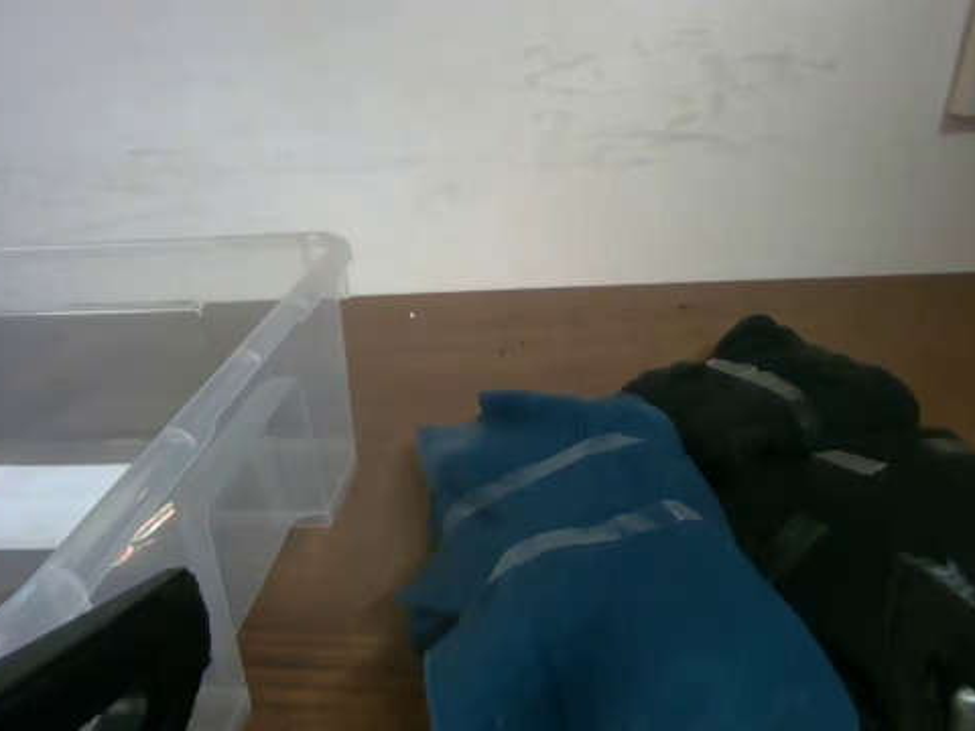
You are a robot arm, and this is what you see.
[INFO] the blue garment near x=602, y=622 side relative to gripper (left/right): right
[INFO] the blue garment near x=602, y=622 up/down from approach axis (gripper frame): down 0.083 meters
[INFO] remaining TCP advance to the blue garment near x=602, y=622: 0.077 meters
